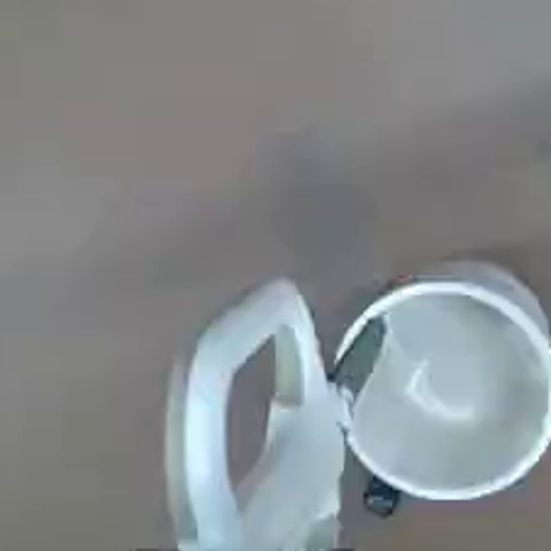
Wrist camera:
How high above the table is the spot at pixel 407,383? 2 cm
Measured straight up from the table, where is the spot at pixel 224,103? 0 cm
